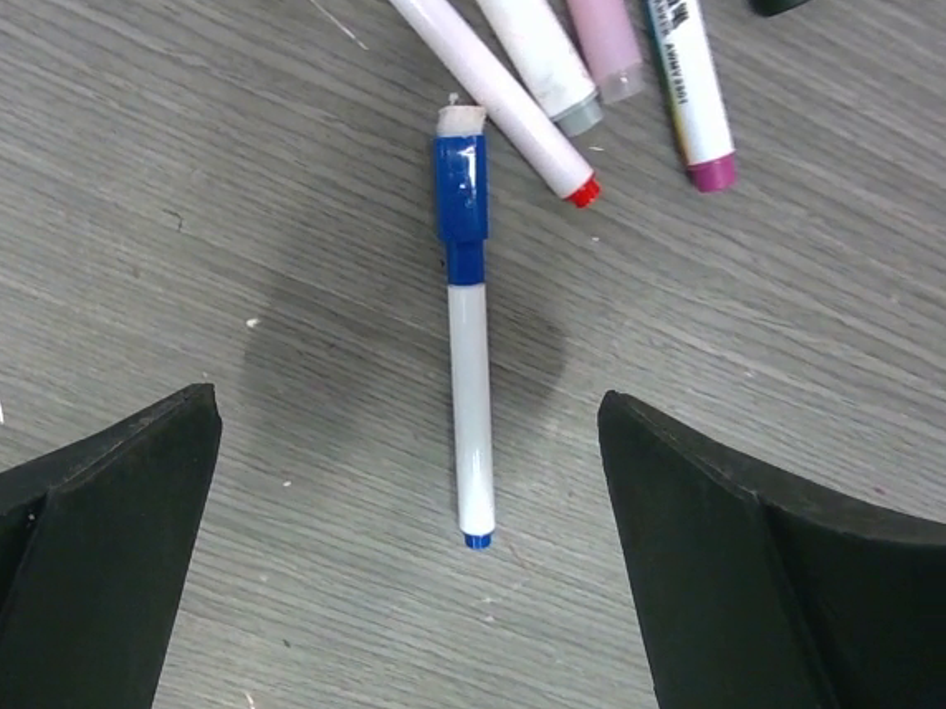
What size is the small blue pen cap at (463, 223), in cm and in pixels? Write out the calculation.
True span ≈ 3.4 cm
Opposite edges: (459, 136), (467, 285)
Span in pixels = √((467 − 459)² + (285 − 136)²) = 149 px
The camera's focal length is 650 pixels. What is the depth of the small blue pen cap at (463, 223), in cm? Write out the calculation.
Depth = focal length × true span / span in pixels = 650 × 3.4 / 149 = 14.8 cm
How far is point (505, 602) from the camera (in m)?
0.189
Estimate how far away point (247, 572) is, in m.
0.181
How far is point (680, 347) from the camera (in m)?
0.171
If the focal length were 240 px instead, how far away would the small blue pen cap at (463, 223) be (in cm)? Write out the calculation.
Depth = focal length × true span / span in pixels = 240 × 3.4 / 149 = 5.5 cm
